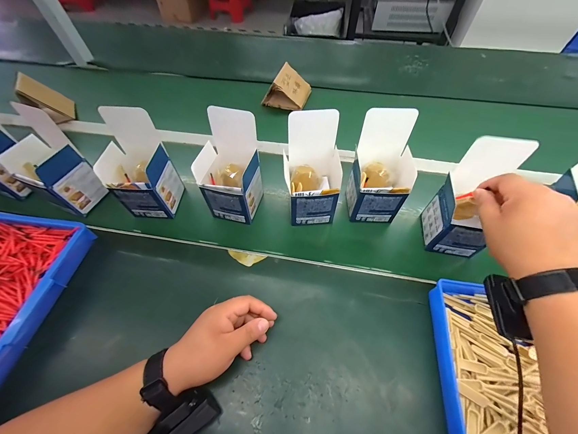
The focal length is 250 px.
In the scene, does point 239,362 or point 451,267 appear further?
point 451,267

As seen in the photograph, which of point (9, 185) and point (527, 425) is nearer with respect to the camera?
point (527, 425)

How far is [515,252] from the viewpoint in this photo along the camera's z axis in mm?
265

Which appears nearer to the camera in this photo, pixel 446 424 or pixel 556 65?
pixel 446 424

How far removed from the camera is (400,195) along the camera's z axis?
1.354ft

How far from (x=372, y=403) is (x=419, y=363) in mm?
85

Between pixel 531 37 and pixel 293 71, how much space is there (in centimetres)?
202.8

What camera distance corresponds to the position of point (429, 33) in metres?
1.743

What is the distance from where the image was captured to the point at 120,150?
44.7 centimetres

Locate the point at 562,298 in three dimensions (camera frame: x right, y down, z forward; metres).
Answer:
(0.251, 0.075, 0.228)

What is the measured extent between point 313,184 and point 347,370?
0.950 ft

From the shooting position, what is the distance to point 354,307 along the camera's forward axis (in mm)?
392

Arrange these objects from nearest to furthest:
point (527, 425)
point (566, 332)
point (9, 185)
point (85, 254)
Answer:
point (566, 332) → point (527, 425) → point (85, 254) → point (9, 185)

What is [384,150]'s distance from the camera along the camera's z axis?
0.435 meters

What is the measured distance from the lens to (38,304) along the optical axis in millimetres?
360

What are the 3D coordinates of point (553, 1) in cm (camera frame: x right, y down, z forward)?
(159.7, -129.7, 150.1)

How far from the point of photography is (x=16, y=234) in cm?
40.1

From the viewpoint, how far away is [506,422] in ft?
0.937

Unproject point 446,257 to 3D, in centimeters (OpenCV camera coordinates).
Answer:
(31.4, 8.2, 49.6)

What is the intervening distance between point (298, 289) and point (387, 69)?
0.772 meters

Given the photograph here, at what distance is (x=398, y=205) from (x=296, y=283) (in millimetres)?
224

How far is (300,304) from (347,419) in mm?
156

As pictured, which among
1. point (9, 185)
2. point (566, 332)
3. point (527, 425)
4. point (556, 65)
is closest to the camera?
point (566, 332)
